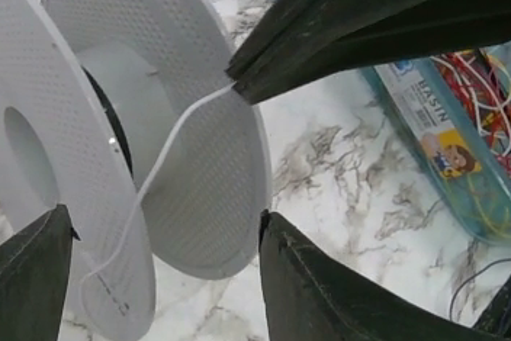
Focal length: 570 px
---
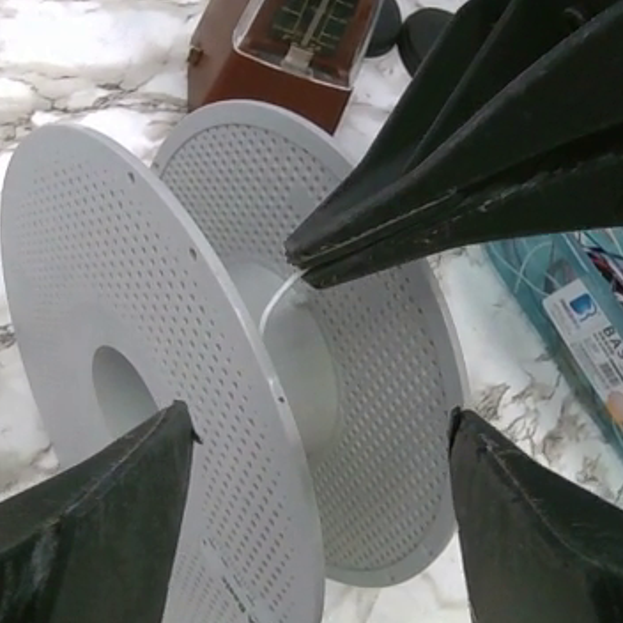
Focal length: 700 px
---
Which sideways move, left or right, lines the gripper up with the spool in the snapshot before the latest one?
Left
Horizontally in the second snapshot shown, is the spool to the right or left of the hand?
Left
